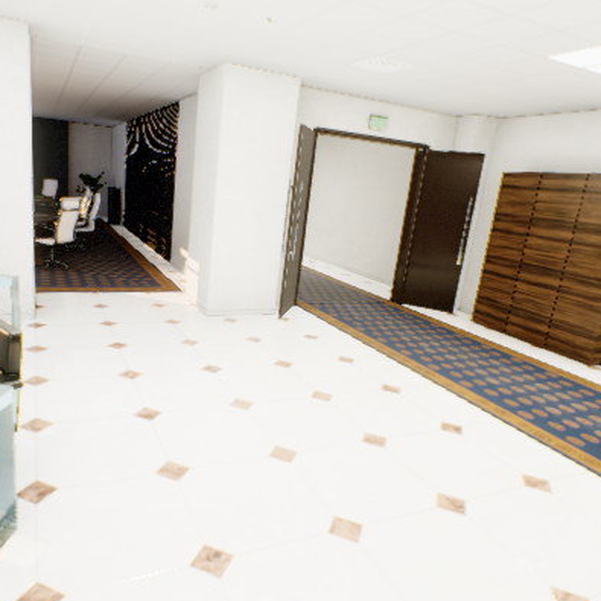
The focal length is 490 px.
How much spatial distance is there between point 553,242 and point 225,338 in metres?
4.32

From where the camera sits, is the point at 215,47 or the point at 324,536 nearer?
the point at 324,536

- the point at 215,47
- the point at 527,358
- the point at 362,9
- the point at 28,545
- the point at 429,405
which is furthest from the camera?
the point at 527,358

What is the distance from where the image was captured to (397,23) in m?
3.83

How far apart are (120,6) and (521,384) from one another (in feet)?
16.7

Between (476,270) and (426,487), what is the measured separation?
5588 millimetres

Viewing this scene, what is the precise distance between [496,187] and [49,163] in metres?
13.8

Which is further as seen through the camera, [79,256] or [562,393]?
[79,256]

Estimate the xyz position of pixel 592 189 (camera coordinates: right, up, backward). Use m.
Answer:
(3.39, 1.30, -6.09)

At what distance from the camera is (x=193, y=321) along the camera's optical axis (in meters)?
5.87

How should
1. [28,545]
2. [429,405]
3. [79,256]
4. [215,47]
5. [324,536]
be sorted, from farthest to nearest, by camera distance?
[79,256] → [215,47] → [429,405] → [324,536] → [28,545]

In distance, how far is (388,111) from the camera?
7.23 meters

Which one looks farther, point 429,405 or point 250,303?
point 250,303

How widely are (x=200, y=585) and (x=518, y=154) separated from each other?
7246mm

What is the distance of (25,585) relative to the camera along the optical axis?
6.37ft

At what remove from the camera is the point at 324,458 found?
3.26m

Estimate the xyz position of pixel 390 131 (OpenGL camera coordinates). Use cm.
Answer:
(127, 247, -732)

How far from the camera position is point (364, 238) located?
10611 millimetres

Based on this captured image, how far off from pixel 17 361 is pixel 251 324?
377cm

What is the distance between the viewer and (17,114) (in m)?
4.68

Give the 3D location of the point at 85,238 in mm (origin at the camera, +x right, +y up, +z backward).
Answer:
(-5219, 1507, -11341)

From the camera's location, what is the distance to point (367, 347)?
5.74m

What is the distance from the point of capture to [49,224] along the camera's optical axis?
1296cm
